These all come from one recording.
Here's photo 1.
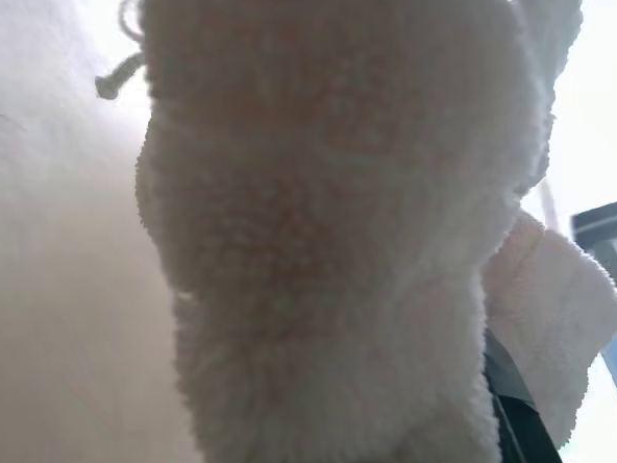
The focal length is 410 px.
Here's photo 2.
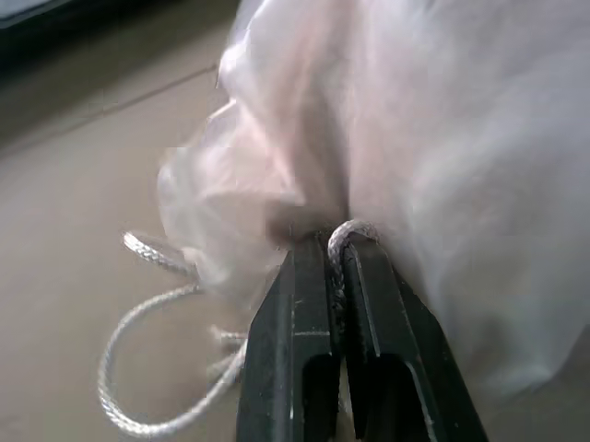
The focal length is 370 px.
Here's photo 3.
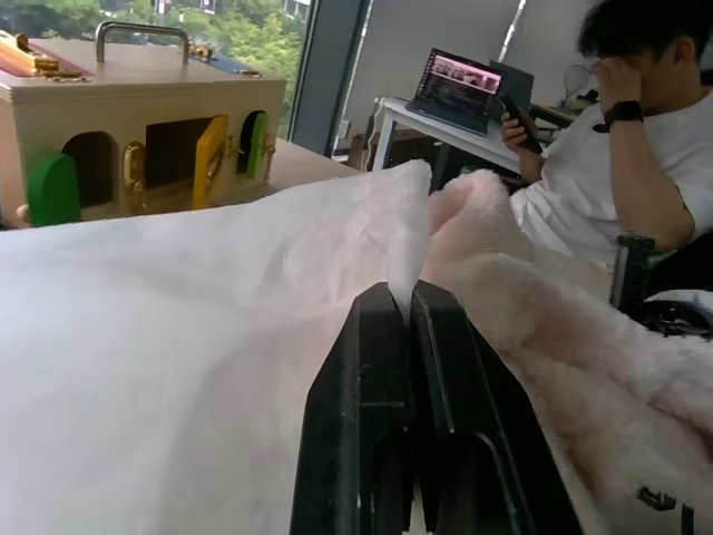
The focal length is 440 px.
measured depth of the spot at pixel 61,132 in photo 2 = 17.1 cm
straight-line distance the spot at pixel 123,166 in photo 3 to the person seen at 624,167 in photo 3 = 83.7 cm
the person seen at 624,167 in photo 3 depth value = 81.3 cm
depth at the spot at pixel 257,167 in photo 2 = 9.5 cm
